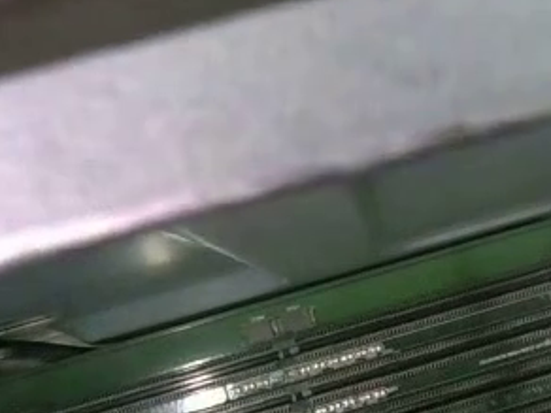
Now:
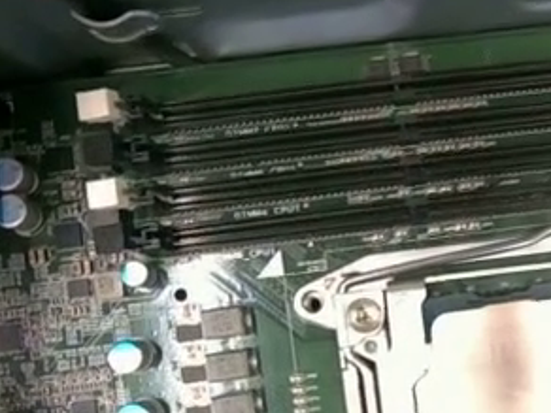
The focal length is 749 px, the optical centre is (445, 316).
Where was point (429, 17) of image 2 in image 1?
[303, 275]
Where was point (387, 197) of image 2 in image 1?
out of view
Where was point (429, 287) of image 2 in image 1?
out of view
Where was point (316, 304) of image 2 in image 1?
out of view
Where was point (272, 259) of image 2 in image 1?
out of view
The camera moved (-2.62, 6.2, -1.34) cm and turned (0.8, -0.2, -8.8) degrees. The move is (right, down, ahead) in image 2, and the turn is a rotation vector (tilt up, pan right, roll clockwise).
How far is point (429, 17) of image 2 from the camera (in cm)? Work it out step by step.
Match in image 1: (303, 275)
Lens distortion: small
Corrected for the turn = (303, 275) rotated by (-0.8, 0.2, 8.8) degrees = (313, 264)
Shift in y = 264 - 17 = 247 px
Pixels from centre = 264 - 316 = -52 px
Depth = (focal length * move down - pixels from centre * move ahead) / shift = (749 * 6.2 - (-52) * (-1.34)) / 247 = (4643.8 - 69.68) / 247 = 4574.12 / 247 = 18.5 cm
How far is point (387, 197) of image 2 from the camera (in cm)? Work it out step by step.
Match in image 1: out of view, so can't triangulate
Depth by eye: about 18.9 cm
